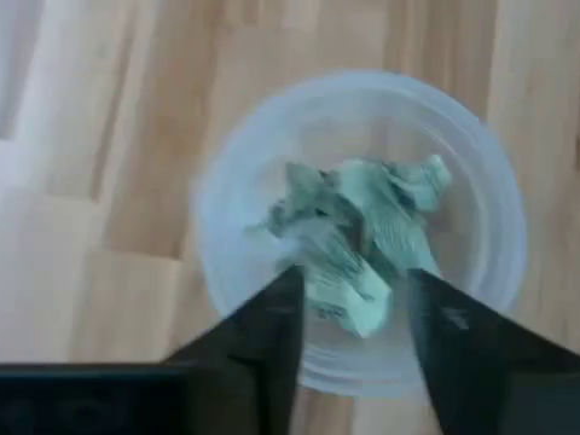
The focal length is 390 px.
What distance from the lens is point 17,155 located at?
0.201 m

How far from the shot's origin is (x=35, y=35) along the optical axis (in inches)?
8.18

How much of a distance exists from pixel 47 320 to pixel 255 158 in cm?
12.1

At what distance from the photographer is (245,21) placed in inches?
7.80

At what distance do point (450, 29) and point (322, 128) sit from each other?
8.2 centimetres

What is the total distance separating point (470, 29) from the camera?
0.186 metres

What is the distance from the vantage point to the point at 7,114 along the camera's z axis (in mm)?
204

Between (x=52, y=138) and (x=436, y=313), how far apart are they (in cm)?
19.7

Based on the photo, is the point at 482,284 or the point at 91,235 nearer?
the point at 482,284

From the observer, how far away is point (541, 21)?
0.183 metres

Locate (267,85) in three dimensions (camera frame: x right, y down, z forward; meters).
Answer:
(-0.010, -0.064, 0.193)

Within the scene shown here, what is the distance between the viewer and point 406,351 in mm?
169

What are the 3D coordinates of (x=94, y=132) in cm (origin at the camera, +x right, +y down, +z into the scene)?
(-9.4, -4.1, 19.8)

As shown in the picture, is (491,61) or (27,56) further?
(27,56)

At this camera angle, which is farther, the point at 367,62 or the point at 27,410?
the point at 367,62

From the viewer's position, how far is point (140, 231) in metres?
0.190

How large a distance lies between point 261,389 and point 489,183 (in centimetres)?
15.8
